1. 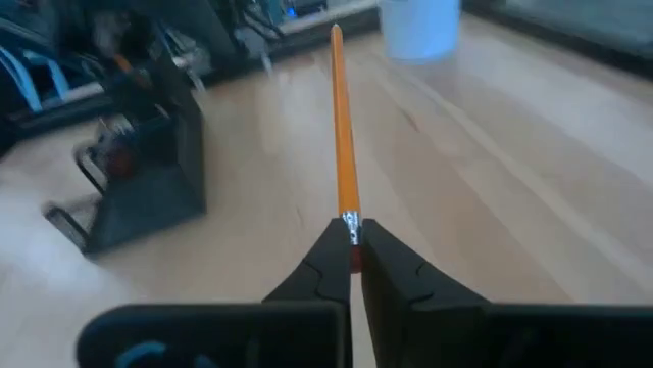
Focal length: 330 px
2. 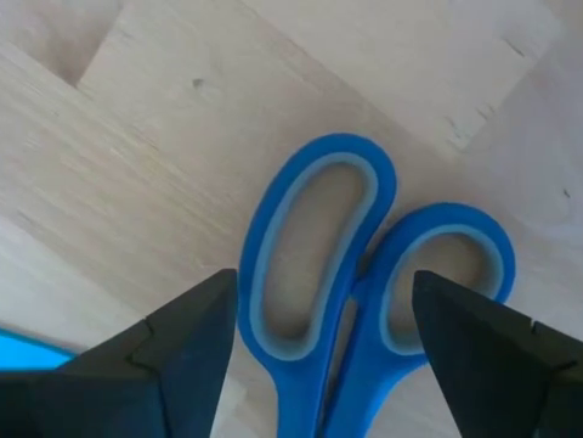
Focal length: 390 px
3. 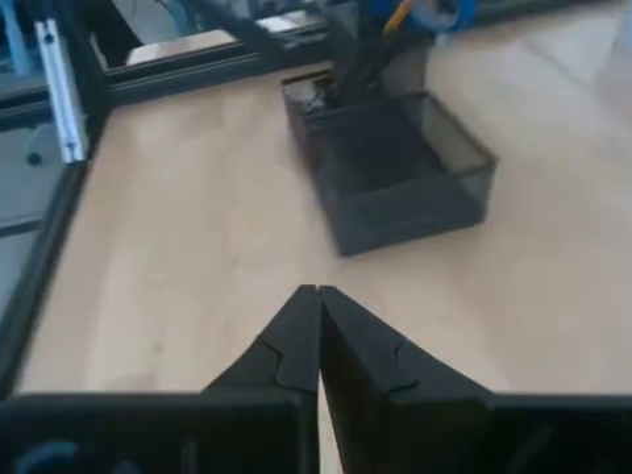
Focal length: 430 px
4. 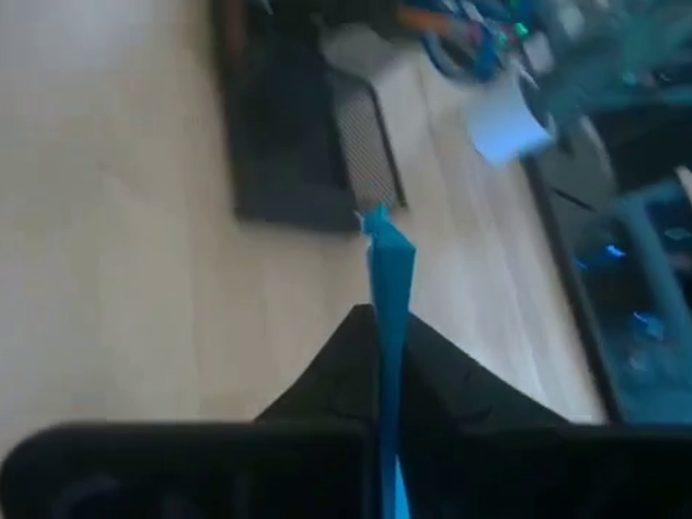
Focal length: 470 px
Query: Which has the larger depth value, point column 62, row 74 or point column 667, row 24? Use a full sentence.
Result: Comparing point column 667, row 24 and point column 62, row 74, the more distant object is point column 667, row 24.
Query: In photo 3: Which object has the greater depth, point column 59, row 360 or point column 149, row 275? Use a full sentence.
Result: Between point column 59, row 360 and point column 149, row 275, the greater distance from the camera belongs to point column 149, row 275.
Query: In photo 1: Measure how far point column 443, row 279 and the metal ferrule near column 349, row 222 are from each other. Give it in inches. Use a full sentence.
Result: The 3D distance between point column 443, row 279 and the metal ferrule near column 349, row 222 comes to 1.6 inches.
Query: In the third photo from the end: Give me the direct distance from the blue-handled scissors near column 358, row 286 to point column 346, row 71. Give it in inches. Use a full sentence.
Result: The 3D distance between the blue-handled scissors near column 358, row 286 and point column 346, row 71 comes to 2.5 inches.
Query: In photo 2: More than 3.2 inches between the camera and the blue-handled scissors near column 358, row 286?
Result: yes
